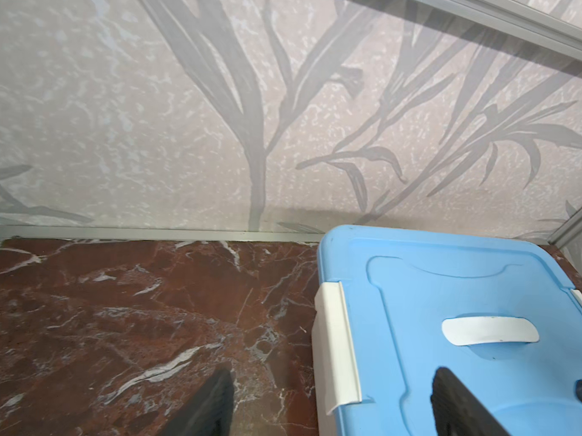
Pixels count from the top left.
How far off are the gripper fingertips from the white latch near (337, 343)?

14.3 cm

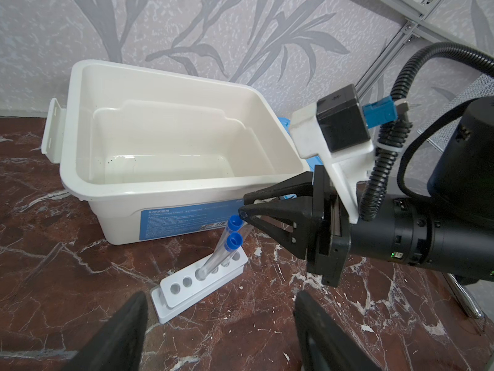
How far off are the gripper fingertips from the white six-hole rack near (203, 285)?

22.2 cm

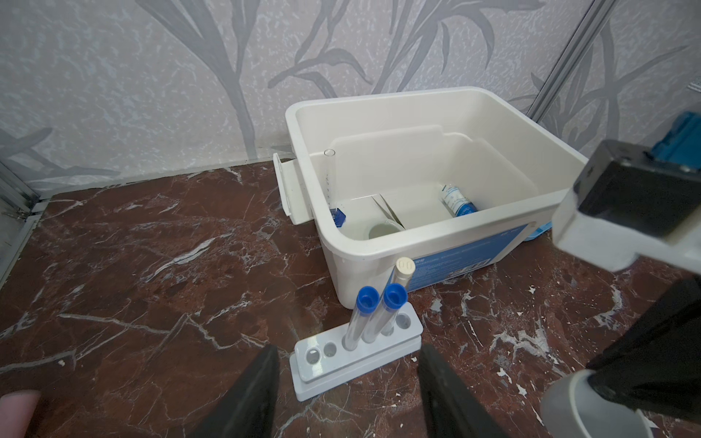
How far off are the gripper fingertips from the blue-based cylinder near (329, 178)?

28.9 cm

